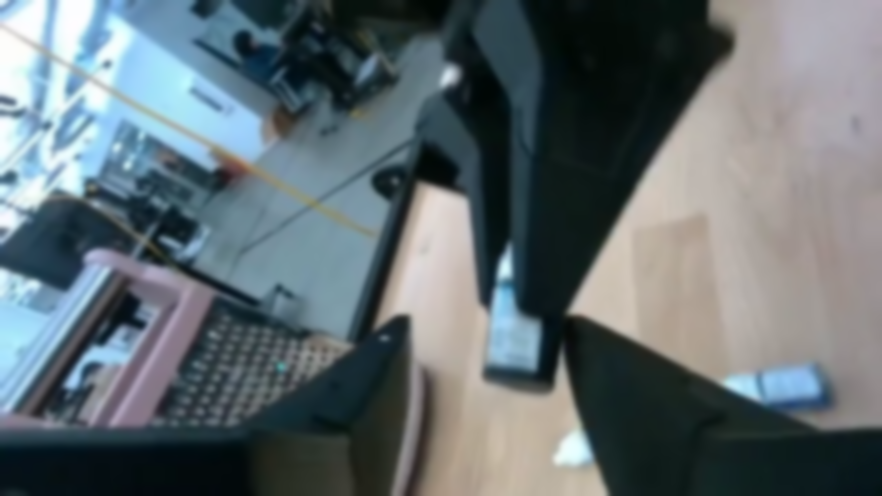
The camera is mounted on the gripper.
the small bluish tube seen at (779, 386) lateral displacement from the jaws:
13.7 cm right.
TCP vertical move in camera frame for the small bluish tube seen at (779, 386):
Down.
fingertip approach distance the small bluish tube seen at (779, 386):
6.7 cm.
